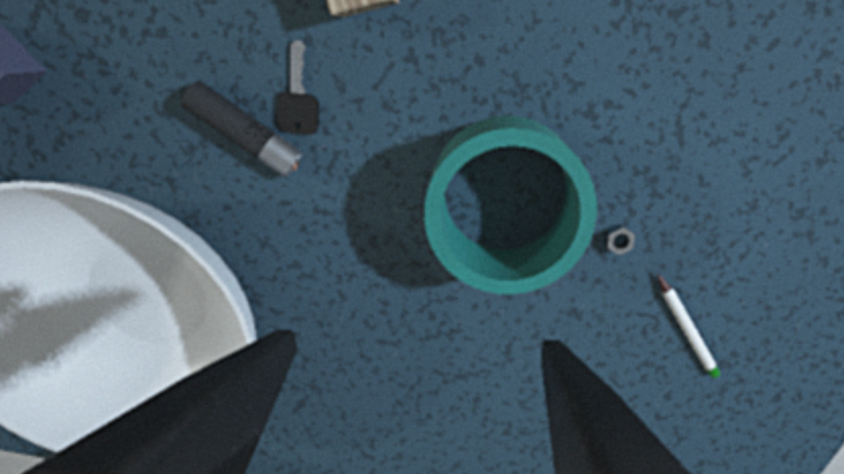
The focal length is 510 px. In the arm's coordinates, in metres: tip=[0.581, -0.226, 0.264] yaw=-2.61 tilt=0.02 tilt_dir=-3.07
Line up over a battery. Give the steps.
Battery: at (240, 129)
Going straight down, the gripper lands at: (448, 175)
Error right in the picture ≈ -0.116 m
Error up in the picture ≈ 0.026 m
Picture right, in the arm's axes = (cos(yaw), sin(yaw)) = (cos(-2.61), sin(-2.61)) = (-0.862, -0.507)
Picture up, in the arm's axes = (-sin(yaw), cos(yaw)) = (0.507, -0.862)
Move = error right × picture right + error up × picture up = -0.116 × (-0.862, -0.507) + 0.026 × (0.507, -0.862) = (0.113, 0.036) m
Goal = tip + move = (0.581, -0.226) + (0.113, 0.036) = (0.694, -0.190) m
Distance to move = √(0.113² + 0.036²) = 0.119 m
Lined up before the move (within 0.02 m)? 0.119 ≥ 0.02, so no
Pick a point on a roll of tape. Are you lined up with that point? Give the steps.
Roll of tape: at (523, 259)
Going straight down, the gripper lands at: (448, 175)
Error right in the picture ≈ 0.048 m
Error up in the picture ≈ -0.045 m
Picture right, in the arm's axes = (cos(yaw), sin(yaw)) = (cos(-2.61), sin(-2.61)) = (-0.862, -0.507)
Picture up, in the arm's axes = (-sin(yaw), cos(yaw)) = (0.507, -0.862)
Move = error right × picture right + error up × picture up = 0.048 × (-0.862, -0.507) + (-0.045) × (0.507, -0.862) = (-0.064, 0.014) m
Goal = tip + move = (0.581, -0.226) + (-0.064, 0.014) = (0.517, -0.212) m
Distance to move = √((-0.064)² + 0.014²) = 0.066 m
Lined up (within 0.02 m)? 0.066 ≥ 0.02, so no
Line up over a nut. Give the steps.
Nut: at (619, 247)
Going straight down, the gripper lands at: (448, 175)
Error right in the picture ≈ 0.111 m
Error up in the picture ≈ -0.042 m
Picture right, in the arm's axes = (cos(yaw), sin(yaw)) = (cos(-2.61), sin(-2.61)) = (-0.862, -0.507)
Picture up, in the arm's axes = (-sin(yaw), cos(yaw)) = (0.507, -0.862)
Move = error right × picture right + error up × picture up = 0.111 × (-0.862, -0.507) + (-0.042) × (0.507, -0.862) = (-0.117, -0.020) m
Goal = tip + move = (0.581, -0.226) + (-0.117, -0.020) = (0.464, -0.246) m
Distance to move = √((-0.117)² + (-0.020)²) = 0.119 m
Lined up before the move (within 0.02 m)? 0.119 ≥ 0.02, so no
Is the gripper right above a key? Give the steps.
Key: at (297, 98)
Going straight down, the gripper lands at: (448, 175)
Error right in the picture ≈ -0.087 m
Error up in the picture ≈ 0.042 m
Picture right, in the arm's axes = (cos(yaw), sin(yaw)) = (cos(-2.61), sin(-2.61)) = (-0.862, -0.507)
Picture up, in the arm's axes = (-sin(yaw), cos(yaw)) = (0.507, -0.862)
Move = error right × picture right + error up × picture up = -0.087 × (-0.862, -0.507) + 0.042 × (0.507, -0.862) = (0.096, 0.008) m
Goal = tip + move = (0.581, -0.226) + (0.096, 0.008) = (0.677, -0.218) m
Distance to move = √(0.096² + 0.008²) = 0.096 m
Lined up (within 0.02 m)? 0.096 ≥ 0.02, so no
